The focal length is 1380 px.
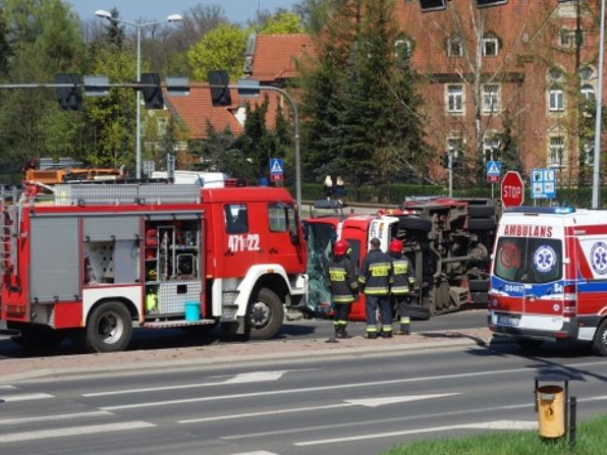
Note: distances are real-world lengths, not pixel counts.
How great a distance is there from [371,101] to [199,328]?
48122 mm

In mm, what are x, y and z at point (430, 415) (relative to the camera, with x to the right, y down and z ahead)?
(1646, 2447, 17786)

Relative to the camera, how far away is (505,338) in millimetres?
26536

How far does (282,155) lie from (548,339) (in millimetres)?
55804

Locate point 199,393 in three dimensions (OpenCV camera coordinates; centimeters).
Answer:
(-150, 239, 1988)

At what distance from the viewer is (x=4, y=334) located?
24110mm

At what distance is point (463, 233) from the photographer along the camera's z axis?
30010 millimetres

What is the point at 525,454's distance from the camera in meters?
13.6

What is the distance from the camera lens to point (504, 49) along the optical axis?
60.0m

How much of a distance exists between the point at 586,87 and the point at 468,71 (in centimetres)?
1117

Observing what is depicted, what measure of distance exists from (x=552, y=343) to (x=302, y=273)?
5.06 meters

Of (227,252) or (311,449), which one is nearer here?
(311,449)

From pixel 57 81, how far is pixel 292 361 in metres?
13.3

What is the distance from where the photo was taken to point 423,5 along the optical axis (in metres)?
15.4

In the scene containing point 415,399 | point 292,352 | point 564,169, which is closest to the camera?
point 415,399

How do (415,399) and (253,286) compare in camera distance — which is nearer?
(415,399)

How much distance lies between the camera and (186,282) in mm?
25317

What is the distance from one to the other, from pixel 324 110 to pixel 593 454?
213ft

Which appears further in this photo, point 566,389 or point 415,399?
point 415,399

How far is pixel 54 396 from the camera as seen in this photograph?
1966 centimetres

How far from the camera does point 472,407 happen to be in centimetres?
1842

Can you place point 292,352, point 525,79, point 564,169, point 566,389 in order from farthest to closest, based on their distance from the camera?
point 564,169 → point 525,79 → point 292,352 → point 566,389

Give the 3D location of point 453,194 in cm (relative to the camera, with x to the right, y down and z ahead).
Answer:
(667, -145, 6103)
